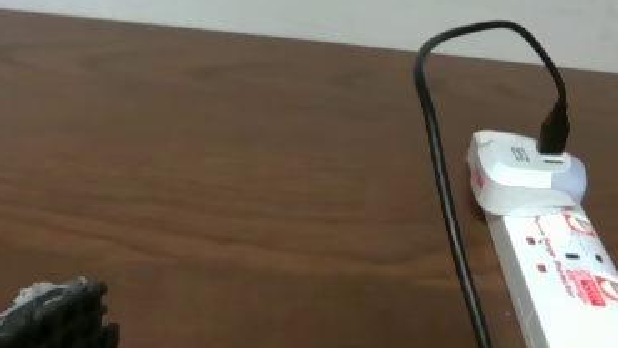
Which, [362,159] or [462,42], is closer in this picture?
[362,159]

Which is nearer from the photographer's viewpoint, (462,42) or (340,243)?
(340,243)

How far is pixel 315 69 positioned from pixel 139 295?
1.026 feet

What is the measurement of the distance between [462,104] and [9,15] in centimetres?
50.5

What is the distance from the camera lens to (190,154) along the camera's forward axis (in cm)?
41.5

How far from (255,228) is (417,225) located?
0.106m

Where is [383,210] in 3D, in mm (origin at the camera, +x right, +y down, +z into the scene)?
(52, 25, 371)

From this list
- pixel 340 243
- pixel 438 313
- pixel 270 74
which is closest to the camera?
pixel 438 313

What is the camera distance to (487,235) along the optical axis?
363 mm

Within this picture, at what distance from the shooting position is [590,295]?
291 millimetres

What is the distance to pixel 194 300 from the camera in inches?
12.05

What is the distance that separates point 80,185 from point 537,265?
0.980 ft

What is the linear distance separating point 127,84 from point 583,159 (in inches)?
16.36

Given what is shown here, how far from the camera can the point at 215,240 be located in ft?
1.131

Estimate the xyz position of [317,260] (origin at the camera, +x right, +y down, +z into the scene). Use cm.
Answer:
(0.6, 5.2, 33.3)

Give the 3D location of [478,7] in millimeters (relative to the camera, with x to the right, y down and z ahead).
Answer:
(191, -187, 579)

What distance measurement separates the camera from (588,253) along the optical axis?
318 millimetres

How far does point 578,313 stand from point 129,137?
1.097 feet

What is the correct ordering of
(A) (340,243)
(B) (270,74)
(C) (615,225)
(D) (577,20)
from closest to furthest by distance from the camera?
(A) (340,243) → (C) (615,225) → (B) (270,74) → (D) (577,20)

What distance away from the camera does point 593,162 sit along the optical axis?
0.456 m

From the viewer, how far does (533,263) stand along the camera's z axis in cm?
31.0

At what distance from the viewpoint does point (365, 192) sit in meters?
0.387

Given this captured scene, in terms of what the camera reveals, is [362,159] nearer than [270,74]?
Yes
